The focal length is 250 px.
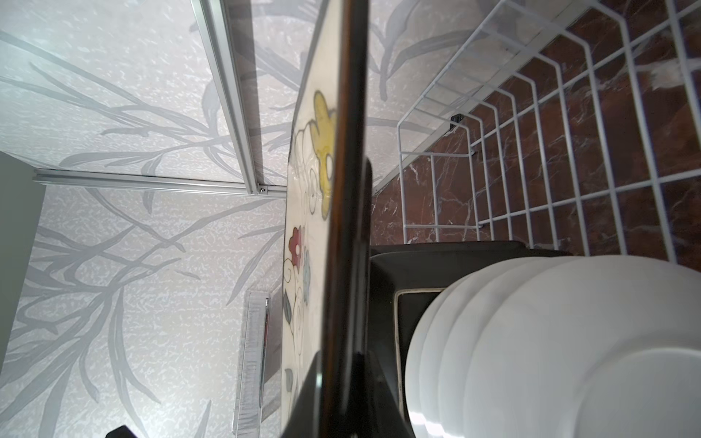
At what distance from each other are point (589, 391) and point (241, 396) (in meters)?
0.74

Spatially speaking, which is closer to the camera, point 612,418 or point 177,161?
point 612,418

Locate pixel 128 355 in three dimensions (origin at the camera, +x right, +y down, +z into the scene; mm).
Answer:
(-568, 337, 656)

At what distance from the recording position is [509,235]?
32.8 cm

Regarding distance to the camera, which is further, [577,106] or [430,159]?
[430,159]

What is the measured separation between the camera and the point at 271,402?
2.348 feet

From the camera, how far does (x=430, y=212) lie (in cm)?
50.7

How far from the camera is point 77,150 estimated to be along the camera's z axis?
58.6cm

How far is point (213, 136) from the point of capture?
0.55m

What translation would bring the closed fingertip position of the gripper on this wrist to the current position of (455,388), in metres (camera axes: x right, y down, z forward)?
(0.080, 0.058, 0.076)

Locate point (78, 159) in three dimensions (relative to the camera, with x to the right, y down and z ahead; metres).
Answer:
(-0.667, -0.147, 0.625)

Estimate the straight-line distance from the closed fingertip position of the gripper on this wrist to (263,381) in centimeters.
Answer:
69.6

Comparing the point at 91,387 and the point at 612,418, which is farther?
the point at 91,387

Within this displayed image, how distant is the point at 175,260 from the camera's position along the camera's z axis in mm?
727

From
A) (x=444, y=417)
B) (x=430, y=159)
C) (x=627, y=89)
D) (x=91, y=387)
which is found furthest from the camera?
(x=91, y=387)

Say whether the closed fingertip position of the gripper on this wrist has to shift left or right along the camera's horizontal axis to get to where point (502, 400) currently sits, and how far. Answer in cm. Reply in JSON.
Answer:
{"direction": "right", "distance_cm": 9.4}

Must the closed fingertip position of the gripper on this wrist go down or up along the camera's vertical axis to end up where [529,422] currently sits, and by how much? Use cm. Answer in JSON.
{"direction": "down", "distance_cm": 5.3}

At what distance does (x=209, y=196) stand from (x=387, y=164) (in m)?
0.56

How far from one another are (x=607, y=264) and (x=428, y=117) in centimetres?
40.3

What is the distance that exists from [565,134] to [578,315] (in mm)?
219

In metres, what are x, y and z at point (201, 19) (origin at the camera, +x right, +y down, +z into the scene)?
(-0.151, -0.204, 0.266)

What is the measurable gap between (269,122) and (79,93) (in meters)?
0.32

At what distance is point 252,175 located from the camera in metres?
0.66

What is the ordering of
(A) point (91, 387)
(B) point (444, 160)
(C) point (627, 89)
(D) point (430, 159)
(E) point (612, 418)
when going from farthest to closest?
(A) point (91, 387) > (D) point (430, 159) > (B) point (444, 160) > (C) point (627, 89) > (E) point (612, 418)

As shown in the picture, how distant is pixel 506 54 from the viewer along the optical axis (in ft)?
1.14

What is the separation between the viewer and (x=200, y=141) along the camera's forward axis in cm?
56.8

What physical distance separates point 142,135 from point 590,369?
742 millimetres
